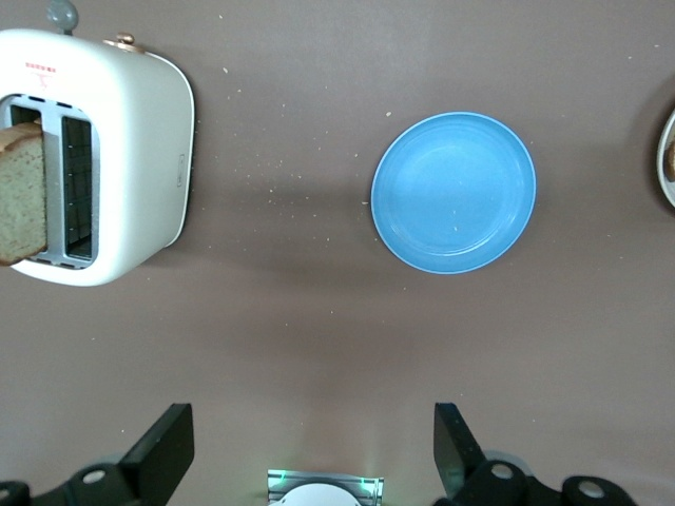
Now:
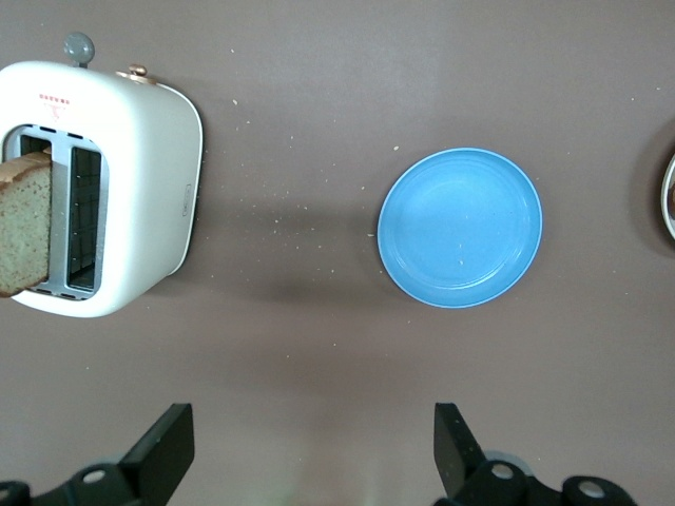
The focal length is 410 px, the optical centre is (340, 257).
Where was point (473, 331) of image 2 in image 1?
[468, 297]
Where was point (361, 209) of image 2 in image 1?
[354, 177]
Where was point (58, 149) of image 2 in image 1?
[48, 119]
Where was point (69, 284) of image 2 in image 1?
[67, 253]
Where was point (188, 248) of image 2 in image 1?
[184, 219]
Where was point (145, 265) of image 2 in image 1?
[140, 234]
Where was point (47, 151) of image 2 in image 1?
[38, 121]
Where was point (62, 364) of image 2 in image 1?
[69, 335]
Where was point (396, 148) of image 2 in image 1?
[388, 114]
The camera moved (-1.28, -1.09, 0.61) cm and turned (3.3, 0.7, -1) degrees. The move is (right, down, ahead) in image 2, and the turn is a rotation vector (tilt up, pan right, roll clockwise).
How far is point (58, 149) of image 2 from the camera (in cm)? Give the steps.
In image 1: (48, 119)
Lens distortion: small
With the camera's turn undone = (48, 119) rotated by (-3.3, -0.7, 1) degrees = (48, 139)
Shift in x = 48 − 58 = -10 px
Pixels from centre = 48 − 340 = -292 px
Depth = (focal length × move right − pixels from centre × move ahead) / shift = (410 × (-1.28) − (-292) × 0.61) / (-10) = (-524.8 − (-178.12)) / (-10) = -346.68 / (-10) = 34.7 cm
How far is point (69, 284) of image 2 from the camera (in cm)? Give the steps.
In image 1: (67, 253)
Lens distortion: small
With the camera's turn undone = (67, 253) rotated by (-3.3, -0.7, 1) degrees = (59, 272)
Shift in y = 272 − 284 = -12 px
Pixels from centre = 272 − 257 = 15 px
Depth = (focal length × move down − pixels from centre × move ahead) / shift = (410 × (-1.09) − 15 × 0.61) / (-12) = (-446.9 − 9.15) / (-12) = -456.05 / (-12) = 38.0 cm
